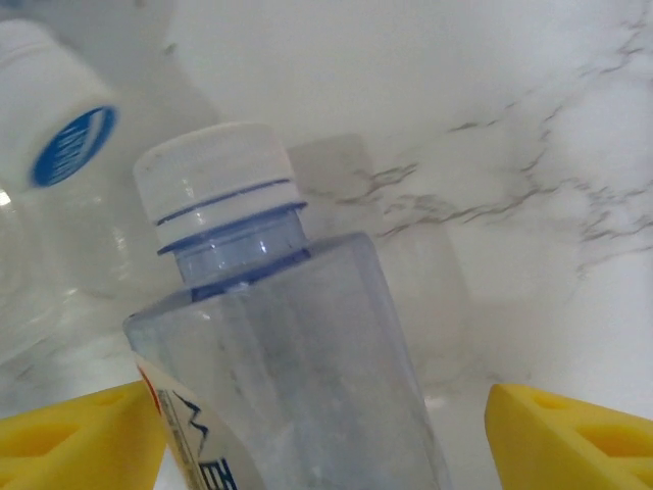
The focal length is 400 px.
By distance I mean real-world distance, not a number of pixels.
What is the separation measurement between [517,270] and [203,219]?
0.304ft

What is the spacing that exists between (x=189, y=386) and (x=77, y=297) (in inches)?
2.63

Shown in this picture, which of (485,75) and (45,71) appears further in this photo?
(485,75)

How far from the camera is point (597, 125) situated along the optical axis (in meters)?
0.118

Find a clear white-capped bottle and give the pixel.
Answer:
[296, 347]

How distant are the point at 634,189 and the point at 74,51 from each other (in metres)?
0.166

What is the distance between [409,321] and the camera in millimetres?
120

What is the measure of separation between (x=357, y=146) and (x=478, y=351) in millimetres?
72

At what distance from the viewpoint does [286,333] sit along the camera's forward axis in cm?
7.1

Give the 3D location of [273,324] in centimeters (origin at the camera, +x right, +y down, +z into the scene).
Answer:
(-0.9, 1.3, 7.1)

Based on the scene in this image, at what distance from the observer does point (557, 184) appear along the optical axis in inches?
4.68

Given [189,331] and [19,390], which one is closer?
[189,331]

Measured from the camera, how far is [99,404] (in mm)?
77

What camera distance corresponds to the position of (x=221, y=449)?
0.069m

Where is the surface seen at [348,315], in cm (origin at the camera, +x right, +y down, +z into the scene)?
(0.4, 1.3, 7.5)

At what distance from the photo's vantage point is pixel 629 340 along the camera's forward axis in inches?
4.88

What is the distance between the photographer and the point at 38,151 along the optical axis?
8.0 centimetres

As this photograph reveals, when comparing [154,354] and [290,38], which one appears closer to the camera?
[154,354]
